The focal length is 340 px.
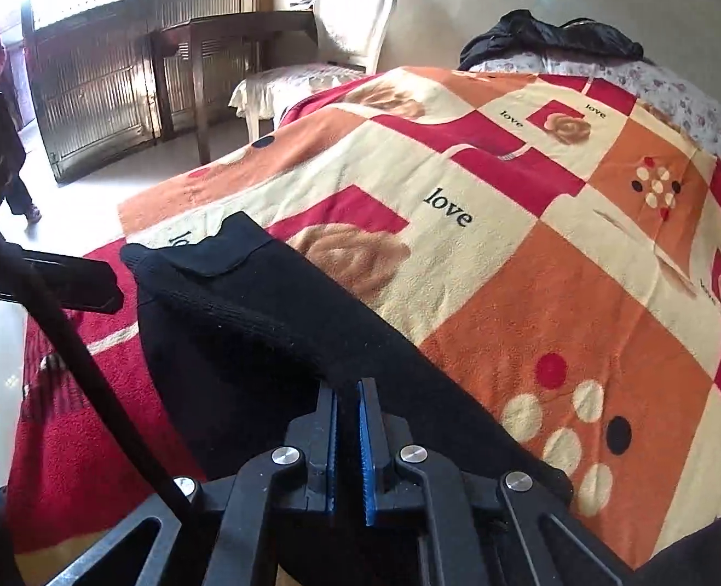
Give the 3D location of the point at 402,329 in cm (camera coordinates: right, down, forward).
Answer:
(2.9, 2.6, 23.3)

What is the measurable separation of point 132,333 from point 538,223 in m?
0.361

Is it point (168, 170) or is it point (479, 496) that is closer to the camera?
point (479, 496)

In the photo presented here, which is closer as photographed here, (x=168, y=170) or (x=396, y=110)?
(x=396, y=110)

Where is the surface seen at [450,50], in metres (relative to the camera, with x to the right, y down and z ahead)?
(0.403, -1.039, 1.140)

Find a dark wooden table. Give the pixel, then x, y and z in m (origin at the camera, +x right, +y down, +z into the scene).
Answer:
(227, 35), at (-0.591, -1.209, 1.140)

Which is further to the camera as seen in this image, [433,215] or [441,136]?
[441,136]

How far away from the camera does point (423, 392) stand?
0.537 feet

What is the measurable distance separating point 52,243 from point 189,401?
1.777 metres

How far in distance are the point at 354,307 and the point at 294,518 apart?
14.7cm

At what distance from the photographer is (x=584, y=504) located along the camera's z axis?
0.145 m

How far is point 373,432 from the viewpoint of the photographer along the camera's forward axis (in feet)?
0.284

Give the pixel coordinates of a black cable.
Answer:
[63, 336]

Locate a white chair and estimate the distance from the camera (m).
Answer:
[349, 24], 1.210 m

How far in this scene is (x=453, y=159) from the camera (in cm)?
34.8

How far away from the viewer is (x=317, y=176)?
0.360 meters

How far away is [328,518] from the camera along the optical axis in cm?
6.1

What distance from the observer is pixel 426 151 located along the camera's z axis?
36.2cm

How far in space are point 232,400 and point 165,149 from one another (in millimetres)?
2369

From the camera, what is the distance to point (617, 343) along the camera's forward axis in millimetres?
220
